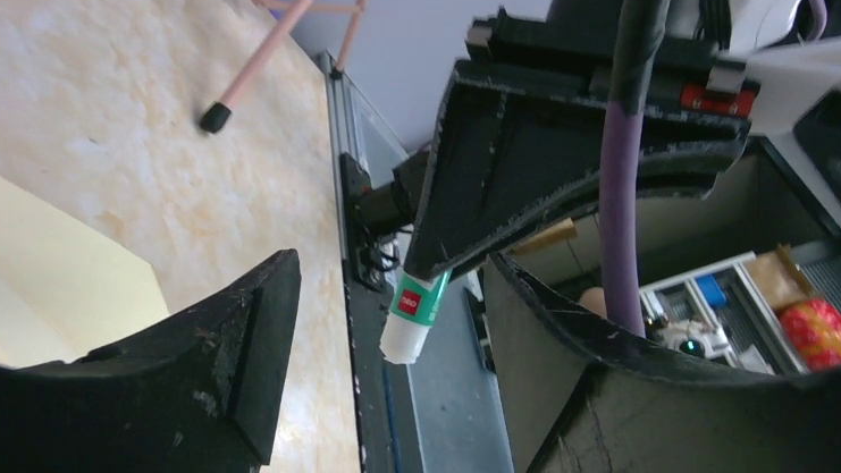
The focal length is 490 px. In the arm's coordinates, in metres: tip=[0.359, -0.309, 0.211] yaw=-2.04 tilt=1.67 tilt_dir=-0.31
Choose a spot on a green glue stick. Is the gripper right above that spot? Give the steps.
Green glue stick: at (414, 303)
Going straight down, the gripper lands at: (21, 428)
Gap right in the picture ≈ 0.049 m
Gap up in the picture ≈ 0.027 m
Picture right, in the arm's axes = (cos(yaw), sin(yaw)) = (cos(-2.04), sin(-2.04)) = (-0.452, -0.892)
Picture up, in the arm's axes = (-sin(yaw), cos(yaw)) = (0.892, -0.452)
Move = gap right * picture right + gap up * picture up = 0.049 * (-0.452, -0.892) + 0.027 * (0.892, -0.452) = (0.002, -0.056) m
Target = tip + move = (0.359, -0.309) + (0.002, -0.056) = (0.361, -0.365) m
Length of the move = sqrt(0.002^2 + (-0.056)^2) = 0.056 m
Lined up (within 0.02 m)? 0.056 >= 0.02, so no
